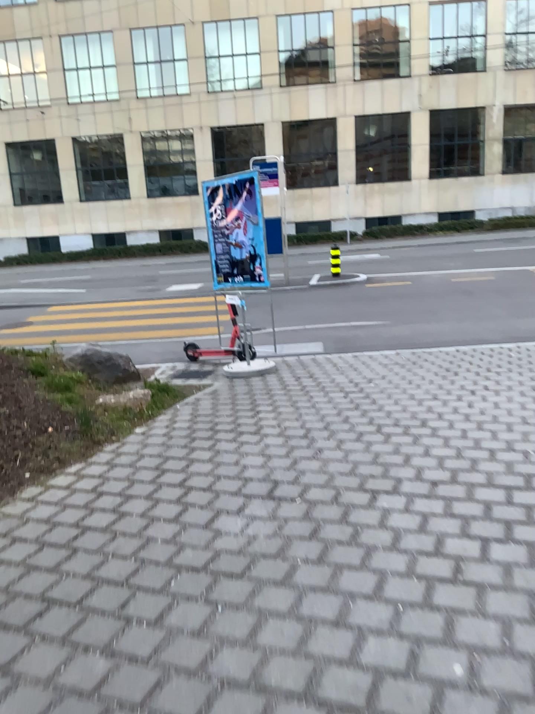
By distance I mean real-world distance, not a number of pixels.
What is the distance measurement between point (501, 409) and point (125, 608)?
3.33m

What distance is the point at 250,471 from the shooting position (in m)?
3.86

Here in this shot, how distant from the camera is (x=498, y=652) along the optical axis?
2064mm

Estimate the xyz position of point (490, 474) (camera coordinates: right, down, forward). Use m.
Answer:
(1.33, 0.74, 3.51)

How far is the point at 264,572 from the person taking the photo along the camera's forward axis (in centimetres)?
267

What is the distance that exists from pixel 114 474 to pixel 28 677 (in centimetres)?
185

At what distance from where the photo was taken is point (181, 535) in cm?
306

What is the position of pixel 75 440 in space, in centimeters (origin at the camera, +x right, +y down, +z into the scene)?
(-143, 68, 445)

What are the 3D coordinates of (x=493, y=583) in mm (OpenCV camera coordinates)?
(941, 968, 2461)

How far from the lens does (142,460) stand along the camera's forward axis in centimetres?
416

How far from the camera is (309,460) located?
13.1 feet

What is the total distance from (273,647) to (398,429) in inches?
98.1

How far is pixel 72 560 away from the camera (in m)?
2.88

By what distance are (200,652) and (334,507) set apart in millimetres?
1267

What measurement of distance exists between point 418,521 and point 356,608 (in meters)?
0.79

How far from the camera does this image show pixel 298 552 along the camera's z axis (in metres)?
2.82

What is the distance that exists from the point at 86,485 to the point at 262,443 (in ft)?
4.18

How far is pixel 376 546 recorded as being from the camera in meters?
2.81
